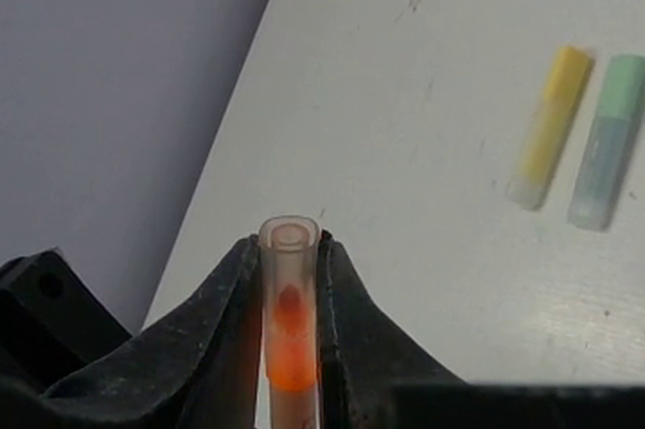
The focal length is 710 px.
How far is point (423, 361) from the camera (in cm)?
8.5
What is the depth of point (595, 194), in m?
0.45
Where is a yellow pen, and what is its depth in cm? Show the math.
Position in the image: (570, 72)
Opposite edges: (521, 205), (577, 49)
Span in the image = √((577 - 521)² + (205 - 49)²) = 166 px
Real span ≈ 11.6 cm
Distance = focal length × real span / span in the image = 710 × 11.6 / 166 = 49.6 cm
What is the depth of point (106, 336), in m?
0.20
